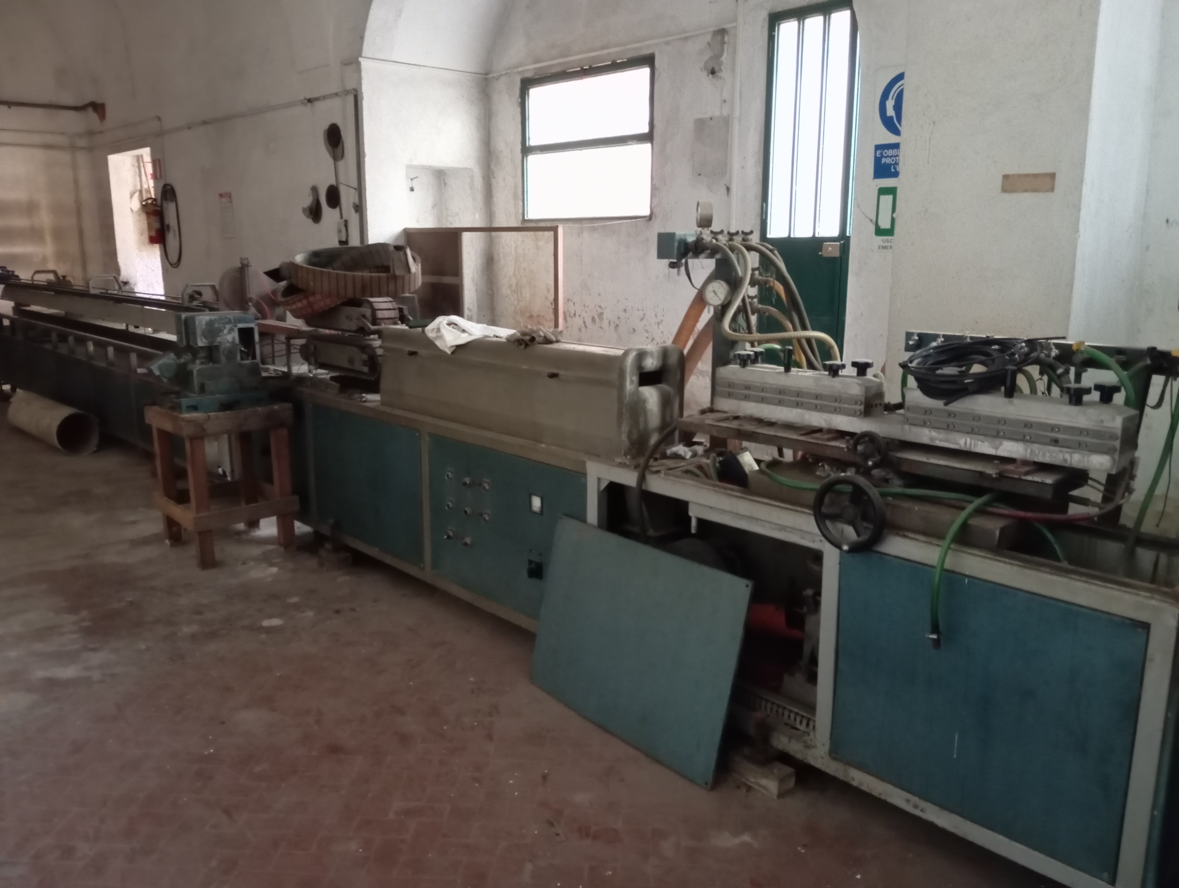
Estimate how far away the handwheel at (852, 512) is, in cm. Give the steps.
Opposite edges: (848, 473), (848, 552)
Actual size ≈ 20.3 cm
Size in pixels = 552 − 473 = 79 px
Focal length ≈ 950 px
Depth = focal length × actual size / size in pixels = 950 × 20.3 / 79 = 244.1 cm
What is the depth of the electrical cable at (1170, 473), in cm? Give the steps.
Opposite edges: (1178, 380), (1159, 526)
Actual size ≈ 38.7 cm
Size in pixels = √((1178 − 1159)² + (526 − 380)²) = 147 px
Depth = focal length × actual size / size in pixels = 950 × 38.7 / 147 = 250.1 cm
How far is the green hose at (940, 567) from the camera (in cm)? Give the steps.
Opposite edges: (992, 492), (933, 647)
Actual size ≈ 41.9 cm
Size in pixels = √((992 − 933)² + (647 − 492)²) = 166 px
Depth = focal length × actual size / size in pixels = 950 × 41.9 / 166 = 239.8 cm
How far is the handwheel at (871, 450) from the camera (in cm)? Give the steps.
Opposite edges: (868, 430), (868, 470)
Actual size ≈ 10.9 cm
Size in pixels = 470 − 430 = 40 px
Depth = focal length × actual size / size in pixels = 950 × 10.9 / 40 = 258.9 cm
